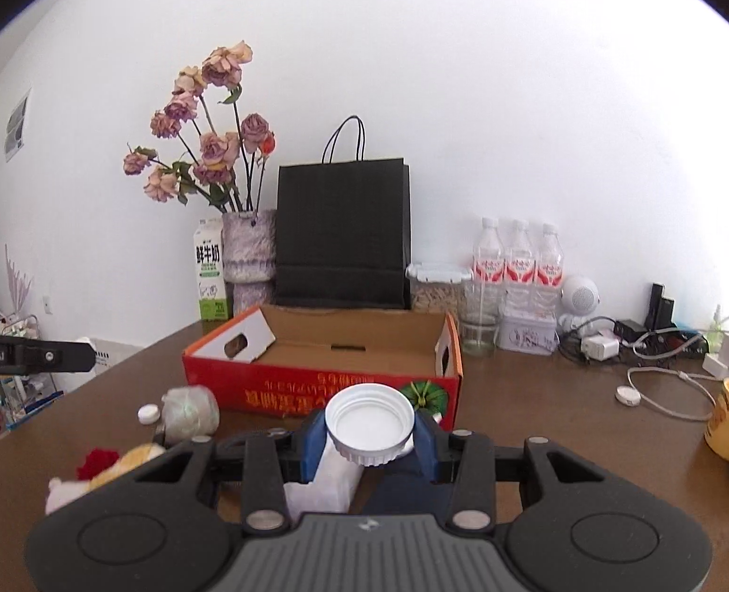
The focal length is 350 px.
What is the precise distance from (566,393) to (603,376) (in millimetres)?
110

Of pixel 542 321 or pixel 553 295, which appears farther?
pixel 553 295

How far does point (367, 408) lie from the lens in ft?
0.464

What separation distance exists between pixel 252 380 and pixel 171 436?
116 millimetres

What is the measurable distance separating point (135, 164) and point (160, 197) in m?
0.144

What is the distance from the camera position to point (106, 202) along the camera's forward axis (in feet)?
3.017

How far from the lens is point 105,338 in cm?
105.6

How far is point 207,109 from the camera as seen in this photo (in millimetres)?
762

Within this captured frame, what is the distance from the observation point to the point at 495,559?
40 millimetres

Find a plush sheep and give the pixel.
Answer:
(107,475)

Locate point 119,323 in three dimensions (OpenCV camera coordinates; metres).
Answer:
(-0.861, 0.071, 1.012)

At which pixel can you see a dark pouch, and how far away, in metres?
(398,484), 0.239 metres

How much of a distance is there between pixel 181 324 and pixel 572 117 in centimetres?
112.8

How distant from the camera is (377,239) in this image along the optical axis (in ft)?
2.040

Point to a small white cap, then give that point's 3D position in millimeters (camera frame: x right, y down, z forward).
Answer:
(148,413), at (-269, 138, 358)

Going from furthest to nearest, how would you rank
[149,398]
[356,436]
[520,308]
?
[520,308] > [149,398] > [356,436]

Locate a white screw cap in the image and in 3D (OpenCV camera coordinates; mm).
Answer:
(369, 424), at (2, 52, 136)

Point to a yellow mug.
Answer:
[728, 422]

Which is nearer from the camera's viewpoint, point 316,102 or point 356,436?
point 356,436

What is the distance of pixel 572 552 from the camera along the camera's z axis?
0.038 metres

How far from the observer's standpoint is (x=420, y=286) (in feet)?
2.050

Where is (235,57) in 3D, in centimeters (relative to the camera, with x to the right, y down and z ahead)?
(-20.2, -38.4, 43.5)
